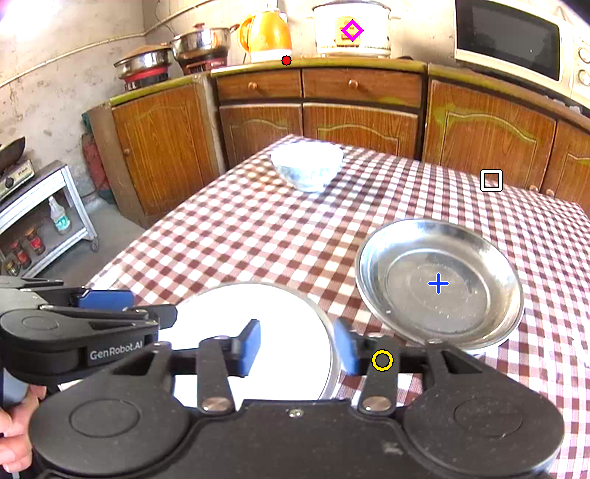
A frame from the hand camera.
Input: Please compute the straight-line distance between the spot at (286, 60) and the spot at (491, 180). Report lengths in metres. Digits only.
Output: 0.704
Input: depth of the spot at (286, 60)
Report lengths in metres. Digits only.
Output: 0.714
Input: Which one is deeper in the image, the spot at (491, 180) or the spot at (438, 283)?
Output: spot at (491, 180)
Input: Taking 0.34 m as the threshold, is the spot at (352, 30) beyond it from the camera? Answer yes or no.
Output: Yes.
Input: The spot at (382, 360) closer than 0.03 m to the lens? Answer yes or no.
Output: No.
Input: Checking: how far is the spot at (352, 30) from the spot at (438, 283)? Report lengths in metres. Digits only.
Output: 0.820
